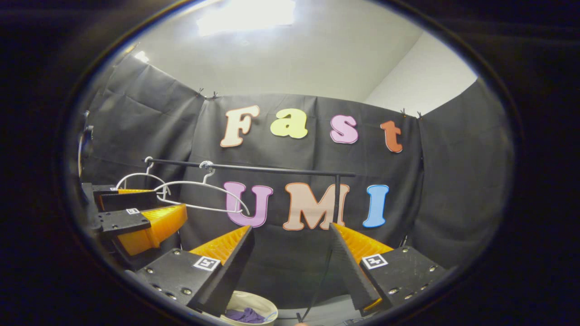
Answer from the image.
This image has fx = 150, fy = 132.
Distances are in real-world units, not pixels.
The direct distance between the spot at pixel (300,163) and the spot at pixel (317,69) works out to 43.8 in.
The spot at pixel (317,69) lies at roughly 42.9 in from the camera.
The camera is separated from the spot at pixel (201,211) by 30.4 in.
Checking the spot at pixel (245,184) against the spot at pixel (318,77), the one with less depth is the spot at pixel (245,184).
